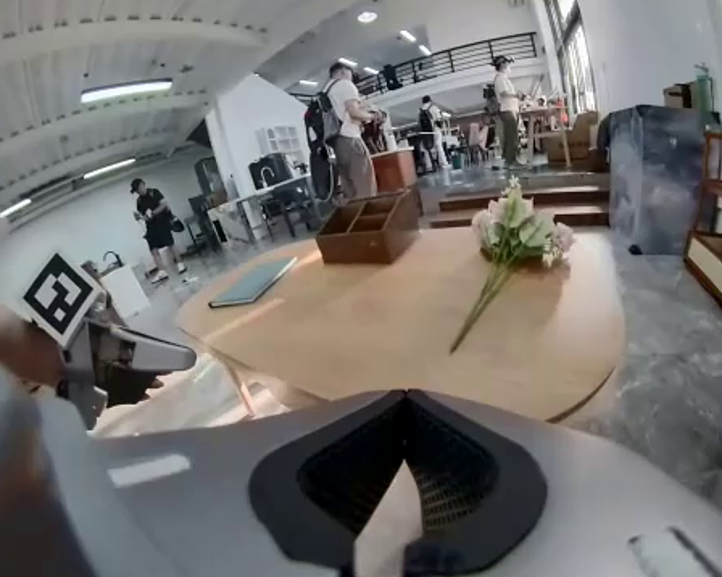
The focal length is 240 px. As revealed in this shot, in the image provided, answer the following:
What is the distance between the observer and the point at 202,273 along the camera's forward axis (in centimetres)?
313.9

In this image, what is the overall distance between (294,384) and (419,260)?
0.997 ft

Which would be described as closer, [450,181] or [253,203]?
[450,181]

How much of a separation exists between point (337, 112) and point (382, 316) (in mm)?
1825

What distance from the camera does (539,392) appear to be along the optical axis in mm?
155

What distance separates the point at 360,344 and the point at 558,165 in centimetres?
316.3

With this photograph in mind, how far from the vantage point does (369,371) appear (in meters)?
0.245

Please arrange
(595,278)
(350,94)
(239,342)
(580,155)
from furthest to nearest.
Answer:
(580,155), (350,94), (239,342), (595,278)

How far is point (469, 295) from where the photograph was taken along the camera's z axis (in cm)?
30.0

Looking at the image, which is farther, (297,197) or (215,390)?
(297,197)

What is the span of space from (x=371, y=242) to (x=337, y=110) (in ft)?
5.385

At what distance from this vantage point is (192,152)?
419.2cm

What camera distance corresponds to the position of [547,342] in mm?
191

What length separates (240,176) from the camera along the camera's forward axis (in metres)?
3.934

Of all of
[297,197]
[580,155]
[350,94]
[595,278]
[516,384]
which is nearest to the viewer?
[516,384]

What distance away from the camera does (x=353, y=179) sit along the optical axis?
186.1 centimetres

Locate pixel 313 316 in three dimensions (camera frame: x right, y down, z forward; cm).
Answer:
(-7.4, 4.4, 37.9)

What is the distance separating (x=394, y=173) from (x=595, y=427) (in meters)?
2.312

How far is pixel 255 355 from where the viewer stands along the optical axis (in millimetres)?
333

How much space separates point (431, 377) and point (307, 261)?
0.492 meters

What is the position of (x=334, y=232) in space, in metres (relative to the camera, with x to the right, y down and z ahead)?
(-0.067, -0.135, 0.588)

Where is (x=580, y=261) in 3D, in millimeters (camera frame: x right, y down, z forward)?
(325, -36, 269)

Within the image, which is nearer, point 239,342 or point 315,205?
point 239,342
